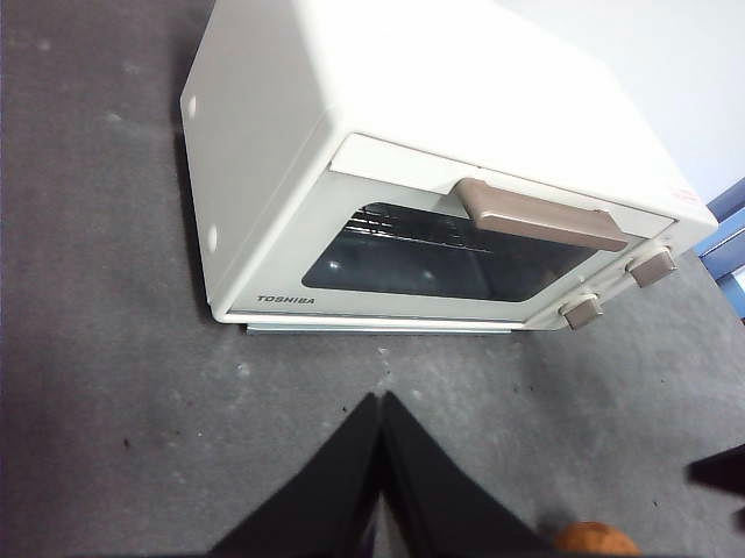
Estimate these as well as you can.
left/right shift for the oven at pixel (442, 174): right 3 centimetres
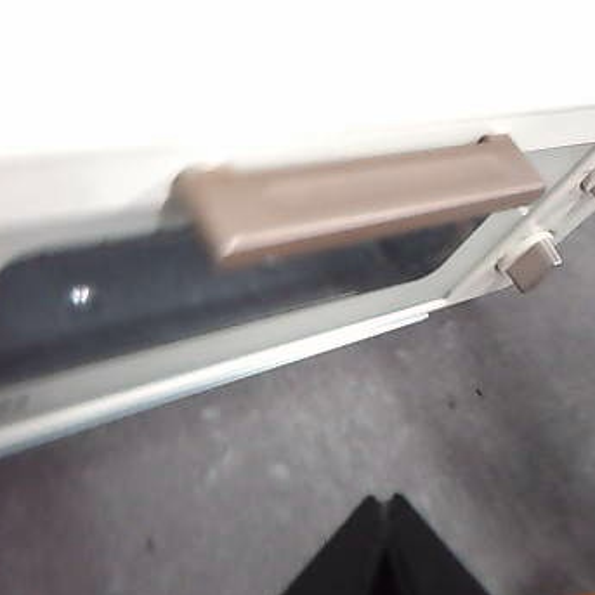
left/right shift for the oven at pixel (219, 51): left 5 centimetres
